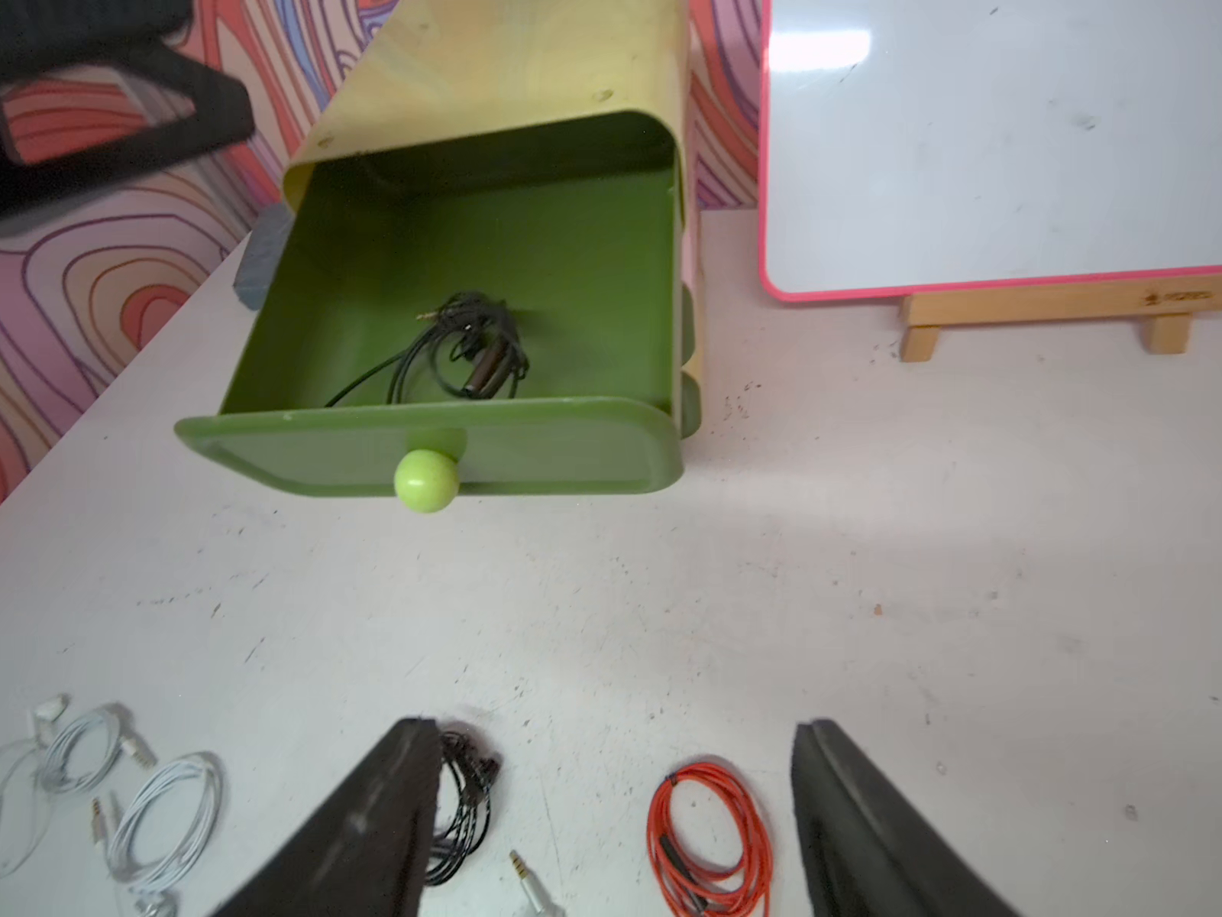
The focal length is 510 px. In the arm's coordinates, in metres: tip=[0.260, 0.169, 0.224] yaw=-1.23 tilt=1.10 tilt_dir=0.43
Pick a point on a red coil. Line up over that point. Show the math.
Red coil: at (709, 834)
Going straight down, the gripper lands at: (696, 822)
Error right in the image ≈ 0.007 m
Error up in the image ≈ -0.006 m
Image right, in the arm's axes = (cos(yaw), sin(yaw)) = (cos(-1.23), sin(-1.23)) = (0.334, -0.942)
Image up, in the arm's axes = (-sin(yaw), cos(yaw)) = (0.942, 0.334)
Move = error right × image right + error up × image up = 0.007 × (0.334, -0.942) + (-0.006) × (0.942, 0.334) = (-0.003, -0.009) m
New position = tip + move = (0.260, 0.169) + (-0.003, -0.009) = (0.257, 0.160) m
Length of the move = √((-0.003)² + (-0.009)²) = 0.009 m
Lined up to begin with (within 0.02 m)? 0.009 < 0.02, so yes
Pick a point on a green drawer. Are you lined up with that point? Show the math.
Green drawer: at (551, 464)
Going straight down, the gripper lands at: (696, 822)
Error right in the image ≈ -0.040 m
Error up in the image ≈ 0.101 m
Image right, in the arm's axes = (cos(yaw), sin(yaw)) = (cos(-1.23), sin(-1.23)) = (0.334, -0.942)
Image up, in the arm's axes = (-sin(yaw), cos(yaw)) = (0.942, 0.334)
Move = error right × image right + error up × image up = -0.040 × (0.334, -0.942) + 0.101 × (0.942, 0.334) = (0.082, 0.071) m
New position = tip + move = (0.260, 0.169) + (0.082, 0.071) = (0.342, 0.240) m
Length of the move = √(0.082² + 0.071²) = 0.108 m
Lined up (within 0.02 m)? 0.108 ≥ 0.02, so no
